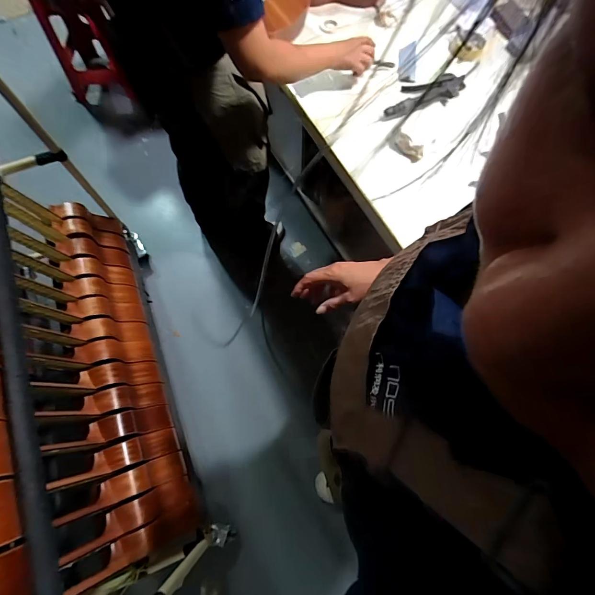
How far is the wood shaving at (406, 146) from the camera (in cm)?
76.6
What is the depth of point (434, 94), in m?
0.804
